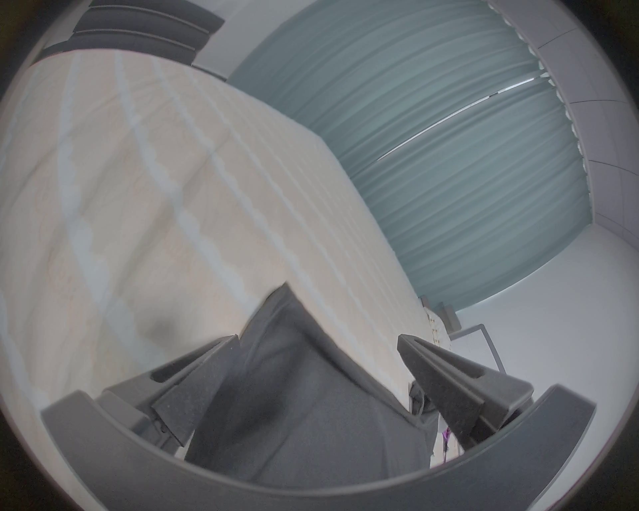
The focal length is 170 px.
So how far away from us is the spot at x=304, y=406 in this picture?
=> about 11.2 centimetres
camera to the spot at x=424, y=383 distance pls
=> about 6.0 centimetres
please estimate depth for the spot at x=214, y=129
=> about 18.4 centimetres
